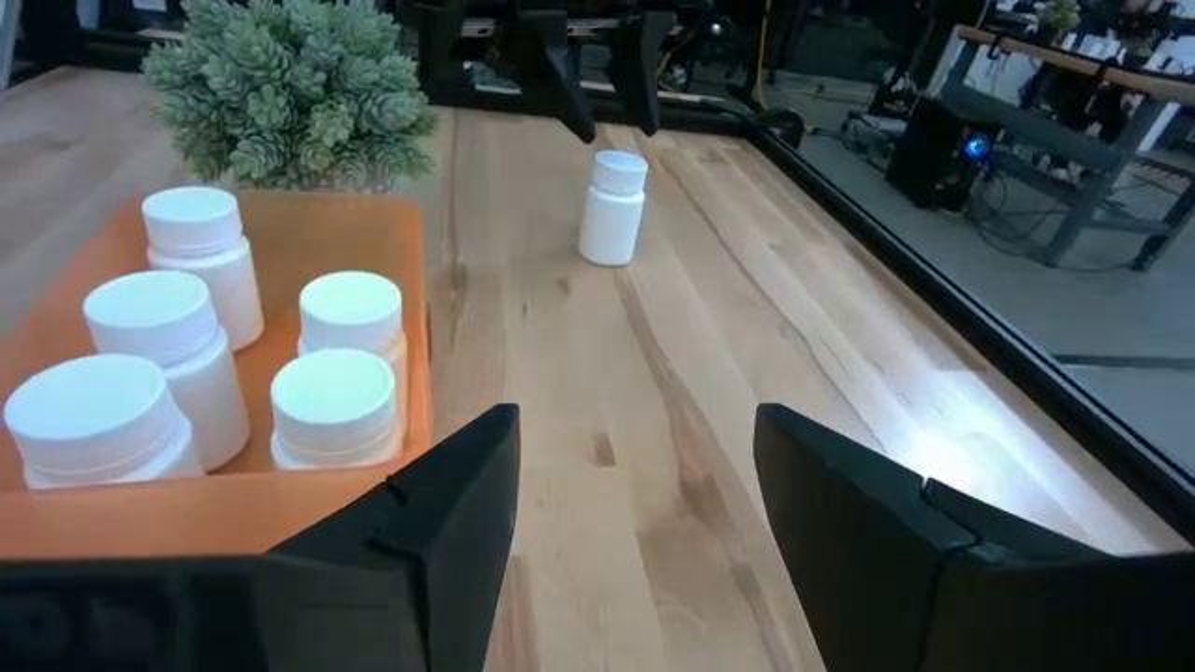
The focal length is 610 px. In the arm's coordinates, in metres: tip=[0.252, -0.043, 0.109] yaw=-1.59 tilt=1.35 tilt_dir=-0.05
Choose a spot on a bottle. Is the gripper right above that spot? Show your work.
Bottle: at (146, 310)
Going straight down, the gripper lands: below the picture
Gap right in the picture: about -0.154 m
Gap up in the picture: about 0.090 m
Picture right, in the arm's axes = (cos(yaw), sin(yaw)) = (cos(-1.59), sin(-1.59)) = (-0.019, -1.000)
Picture up, in the arm's axes = (-sin(yaw), cos(yaw)) = (1.000, -0.019)
Move = gap right * picture right + gap up * picture up = -0.154 * (-0.019, -1.000) + 0.090 * (1.000, -0.019) = (0.093, 0.152) m
New position = tip + move = (0.252, -0.043) + (0.093, 0.152) = (0.345, 0.109) m
Distance to move = sqrt(0.093^2 + 0.152^2) = 0.178 m
Lined up (within 0.02 m)? 0.178 >= 0.02, so no
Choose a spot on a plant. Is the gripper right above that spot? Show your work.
Plant: at (292, 105)
Going straight down, the gripper lands: below the picture
Gap right in the picture: about -0.166 m
Gap up in the picture: about 0.247 m
Picture right, in the arm's axes = (cos(yaw), sin(yaw)) = (cos(-1.59), sin(-1.59)) = (-0.019, -1.000)
Picture up, in the arm's axes = (-sin(yaw), cos(yaw)) = (1.000, -0.019)
Move = gap right * picture right + gap up * picture up = -0.166 * (-0.019, -1.000) + 0.247 * (1.000, -0.019) = (0.250, 0.161) m
New position = tip + move = (0.252, -0.043) + (0.250, 0.161) = (0.502, 0.118) m
Distance to move = sqrt(0.250^2 + 0.161^2) = 0.297 m
Lined up (within 0.02 m)? 0.297 >= 0.02, so no
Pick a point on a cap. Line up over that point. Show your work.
Cap: at (193, 215)
Going straight down, the gripper lands: below the picture
Gap right in the picture: about -0.176 m
Gap up in the picture: about 0.161 m
Picture right, in the arm's axes = (cos(yaw), sin(yaw)) = (cos(-1.59), sin(-1.59)) = (-0.019, -1.000)
Picture up, in the arm's axes = (-sin(yaw), cos(yaw)) = (1.000, -0.019)
Move = gap right * picture right + gap up * picture up = -0.176 * (-0.019, -1.000) + 0.161 * (1.000, -0.019) = (0.164, 0.173) m
New position = tip + move = (0.252, -0.043) + (0.164, 0.173) = (0.416, 0.130) m
Distance to move = sqrt(0.164^2 + 0.173^2) = 0.238 m
Lined up before the move (within 0.02 m)? 0.238 >= 0.02, so no
